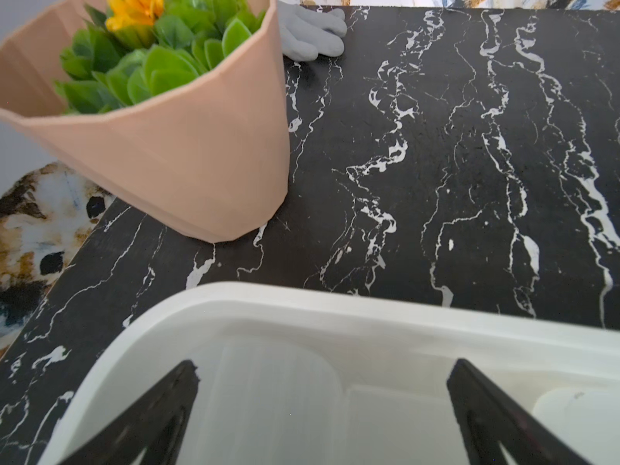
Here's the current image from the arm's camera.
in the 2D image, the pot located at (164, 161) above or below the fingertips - above
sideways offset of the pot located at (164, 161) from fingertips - left: 70 mm
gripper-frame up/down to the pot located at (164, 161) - up: 60 mm
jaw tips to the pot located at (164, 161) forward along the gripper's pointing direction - 50 mm
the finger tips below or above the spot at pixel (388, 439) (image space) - above
